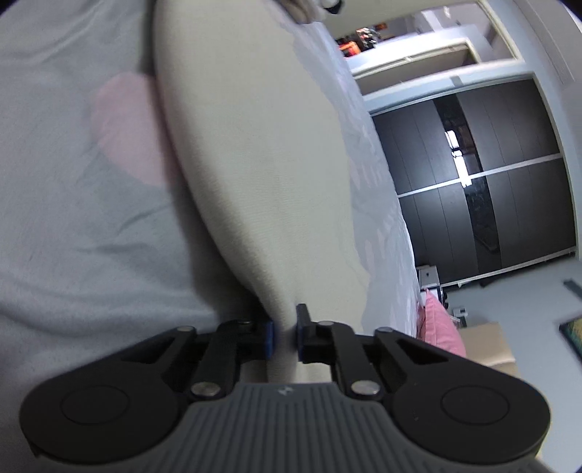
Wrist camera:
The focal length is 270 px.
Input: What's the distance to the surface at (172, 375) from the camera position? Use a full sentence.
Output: In this image, the depth of the surface at (172, 375) is roughly 6.3 cm.
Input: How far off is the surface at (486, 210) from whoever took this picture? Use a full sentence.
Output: The estimated depth of the surface at (486, 210) from the camera is 197.0 cm.
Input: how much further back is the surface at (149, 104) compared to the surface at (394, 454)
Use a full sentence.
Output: The additional distance from the camera to the surface at (149, 104), beyond the surface at (394, 454), is 7.3 cm.
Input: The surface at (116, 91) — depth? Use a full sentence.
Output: The z-distance from the camera to the surface at (116, 91) is 9.1 cm.
